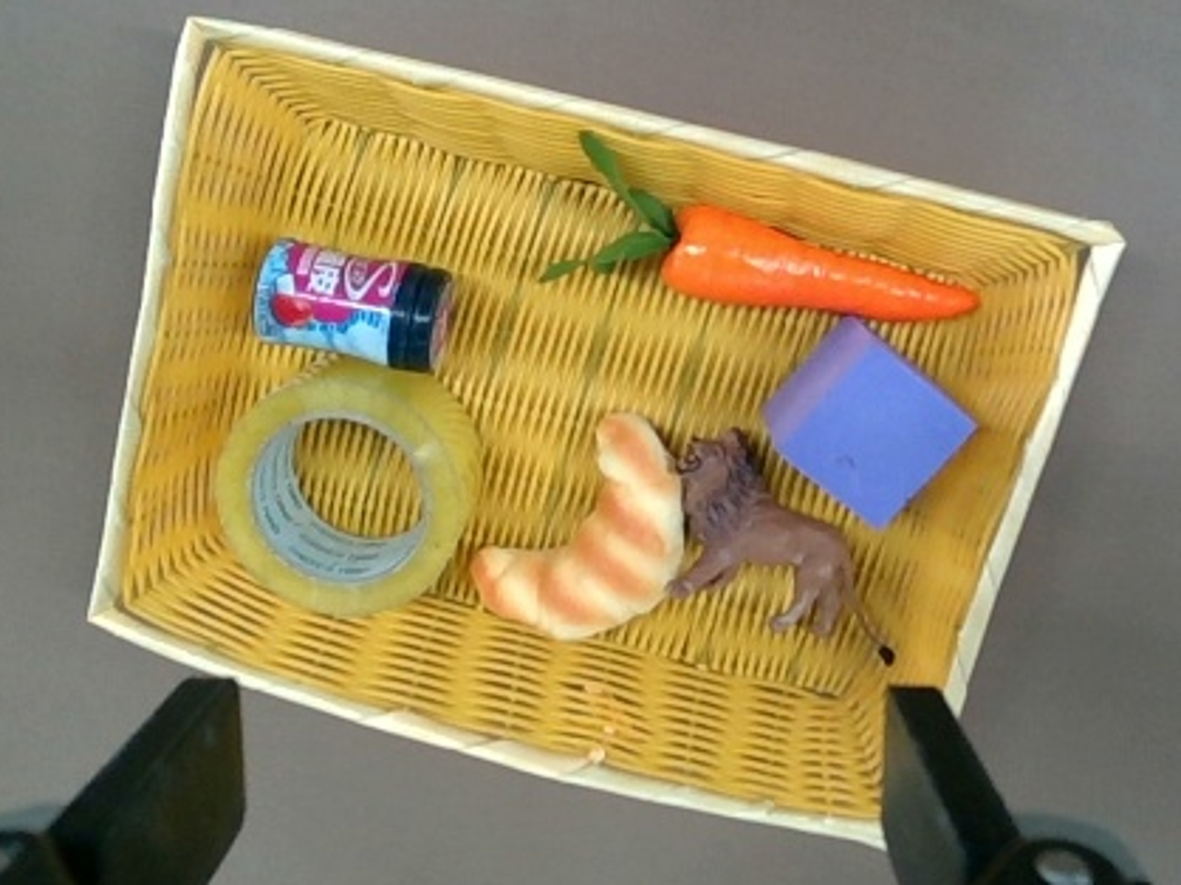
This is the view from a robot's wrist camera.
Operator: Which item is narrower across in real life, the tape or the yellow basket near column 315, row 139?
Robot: tape
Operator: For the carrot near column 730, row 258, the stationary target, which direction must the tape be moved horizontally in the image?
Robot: right
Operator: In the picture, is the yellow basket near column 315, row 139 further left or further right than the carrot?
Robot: left
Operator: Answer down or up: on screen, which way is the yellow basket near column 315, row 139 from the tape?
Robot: up
